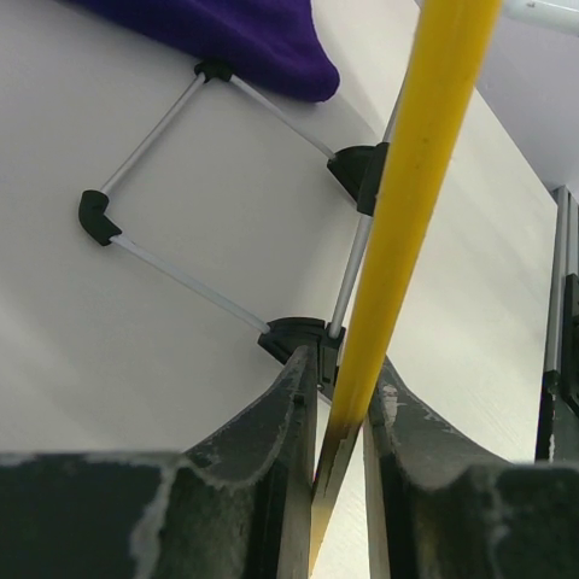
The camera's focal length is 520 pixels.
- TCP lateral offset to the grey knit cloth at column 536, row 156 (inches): Not in view
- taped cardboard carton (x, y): Not found
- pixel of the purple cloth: column 250, row 36
